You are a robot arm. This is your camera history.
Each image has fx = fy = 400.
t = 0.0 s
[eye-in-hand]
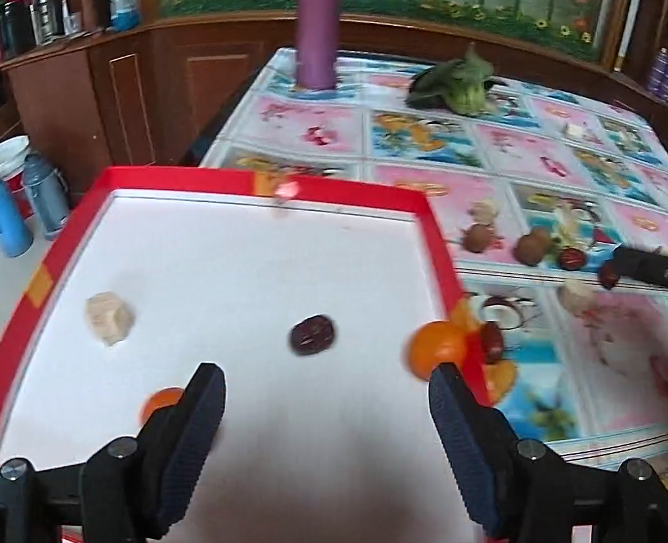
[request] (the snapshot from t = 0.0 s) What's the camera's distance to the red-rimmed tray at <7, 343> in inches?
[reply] 6.5
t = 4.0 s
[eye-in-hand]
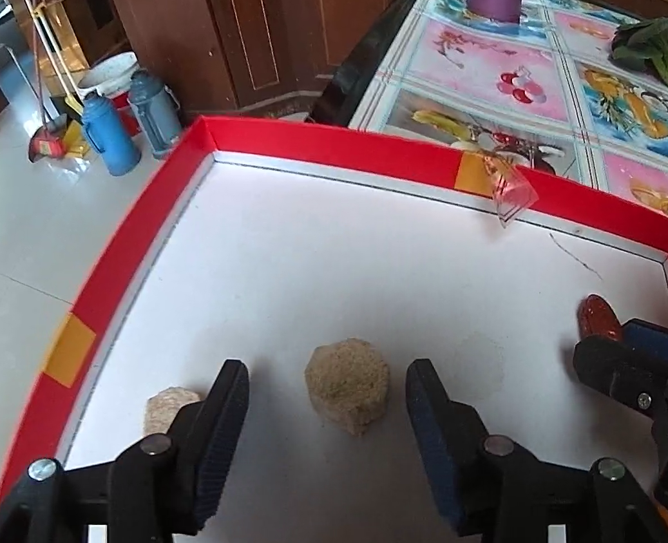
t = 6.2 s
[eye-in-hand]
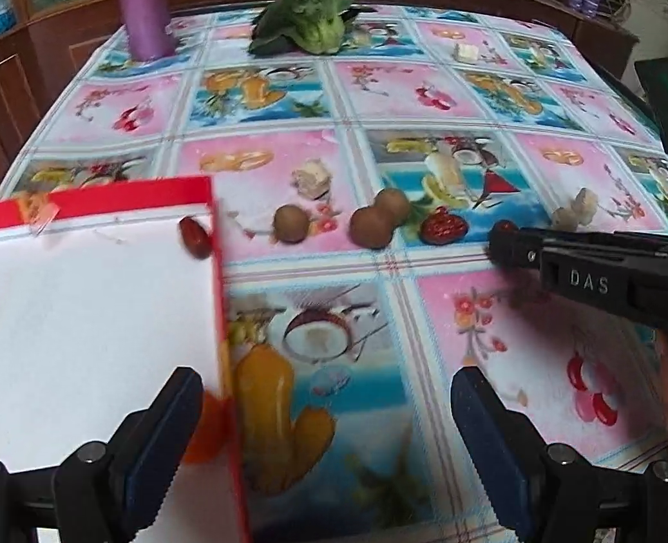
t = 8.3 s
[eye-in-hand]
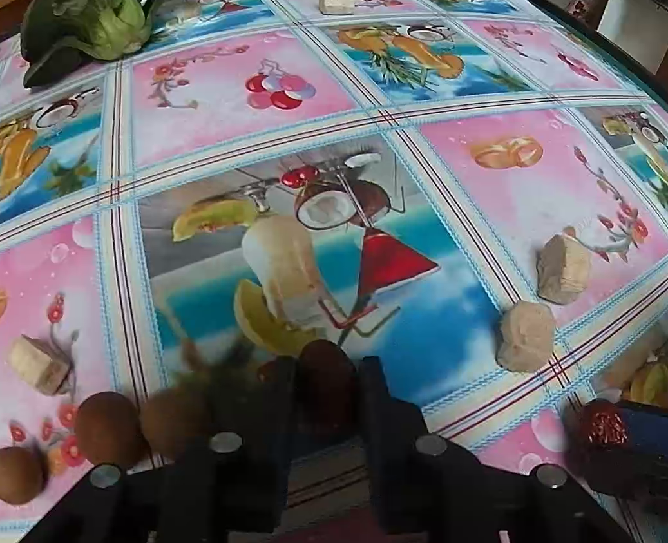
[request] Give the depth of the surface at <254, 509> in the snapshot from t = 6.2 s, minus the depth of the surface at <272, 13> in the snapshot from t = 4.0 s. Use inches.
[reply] -40.1
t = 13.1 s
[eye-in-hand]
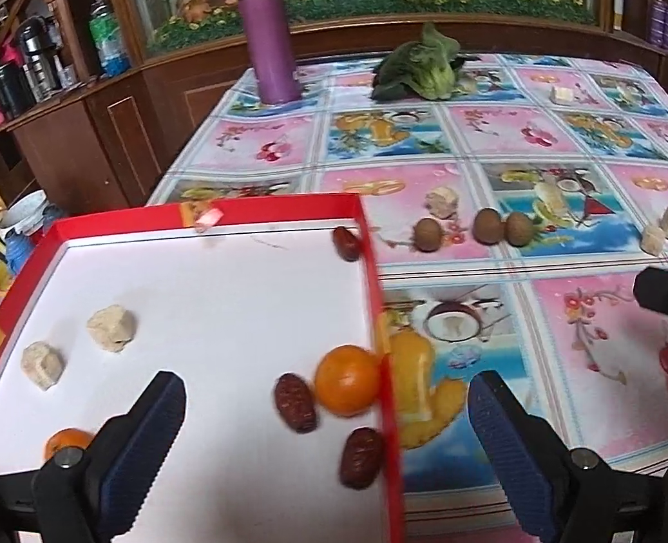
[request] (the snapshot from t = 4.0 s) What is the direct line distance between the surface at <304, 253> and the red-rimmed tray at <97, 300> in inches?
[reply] 3.4
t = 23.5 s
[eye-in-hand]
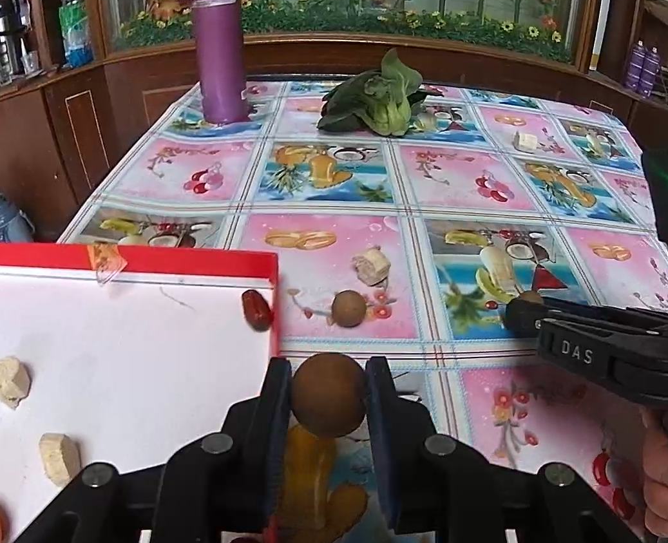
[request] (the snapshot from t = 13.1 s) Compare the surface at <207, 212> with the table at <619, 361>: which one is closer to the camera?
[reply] table at <619, 361>
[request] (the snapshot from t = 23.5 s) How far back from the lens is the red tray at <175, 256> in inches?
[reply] 9.6
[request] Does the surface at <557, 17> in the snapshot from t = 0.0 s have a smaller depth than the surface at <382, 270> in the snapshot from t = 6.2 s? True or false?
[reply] False.
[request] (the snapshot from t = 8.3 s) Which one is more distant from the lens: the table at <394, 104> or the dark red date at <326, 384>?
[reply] table
